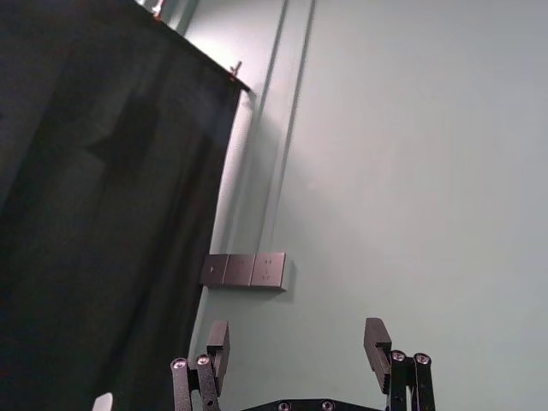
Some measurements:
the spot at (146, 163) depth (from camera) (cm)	93.6
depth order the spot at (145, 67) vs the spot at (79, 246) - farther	spot at (145, 67)
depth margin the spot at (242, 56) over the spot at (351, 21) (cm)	24.5
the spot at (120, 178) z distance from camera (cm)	87.4
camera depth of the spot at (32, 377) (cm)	67.2
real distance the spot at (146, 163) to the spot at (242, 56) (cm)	69.8
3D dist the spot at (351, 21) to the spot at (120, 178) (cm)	89.6
